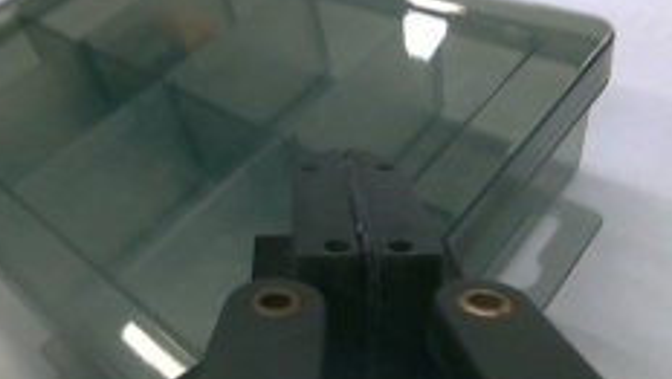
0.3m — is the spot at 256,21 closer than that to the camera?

yes

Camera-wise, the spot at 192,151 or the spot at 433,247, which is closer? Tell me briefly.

The spot at 433,247, by the look of it.

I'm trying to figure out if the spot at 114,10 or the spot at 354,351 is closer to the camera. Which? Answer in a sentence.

That would be the spot at 354,351.

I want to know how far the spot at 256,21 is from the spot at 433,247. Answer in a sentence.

My estimate is 0.144m.

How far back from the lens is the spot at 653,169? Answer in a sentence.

That's 0.179m.

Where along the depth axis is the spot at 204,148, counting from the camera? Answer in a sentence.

I'd say 0.181m.

